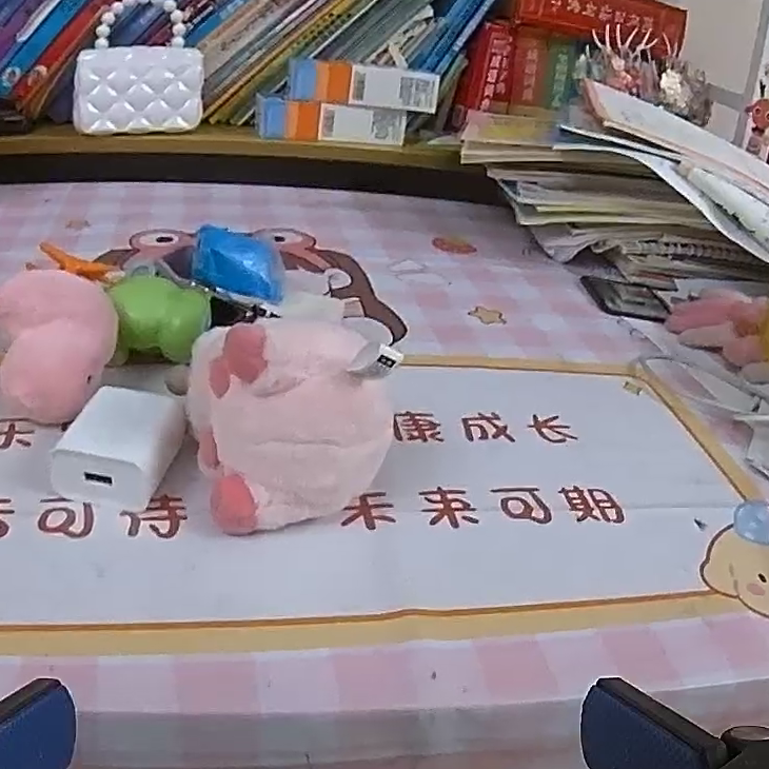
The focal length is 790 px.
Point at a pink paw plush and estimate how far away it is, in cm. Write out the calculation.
Location: (295, 420)
Endpoints: (268, 319), (314, 517)
Span in pixels = √((314 − 268)² + (517 − 319)²) = 203 px
Physical span ≈ 8.1 cm
Distance from the camera = focal length × physical span ÷ span in pixels = 790 × 8.1 ÷ 203 = 31.5 cm
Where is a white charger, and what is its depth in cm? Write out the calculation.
Location: (118, 447)
Endpoints: (61, 434), (174, 459)
Span in pixels = √((174 − 61)² + (459 − 434)²) = 116 px
Physical span ≈ 4.9 cm
Distance from the camera = focal length × physical span ÷ span in pixels = 790 × 4.9 ÷ 116 = 33.4 cm
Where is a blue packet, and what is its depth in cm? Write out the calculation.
Location: (237, 262)
Endpoints: (191, 254), (284, 275)
Span in pixels = √((284 − 191)² + (275 − 254)²) = 95 px
Physical span ≈ 5.2 cm
Distance from the camera = focal length × physical span ÷ span in pixels = 790 × 5.2 ÷ 95 = 43.2 cm
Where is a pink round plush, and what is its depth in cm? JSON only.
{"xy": [53, 341], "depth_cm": 34.5}
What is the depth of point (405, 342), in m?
0.470
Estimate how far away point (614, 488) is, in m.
0.372
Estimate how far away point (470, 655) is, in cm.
27.8
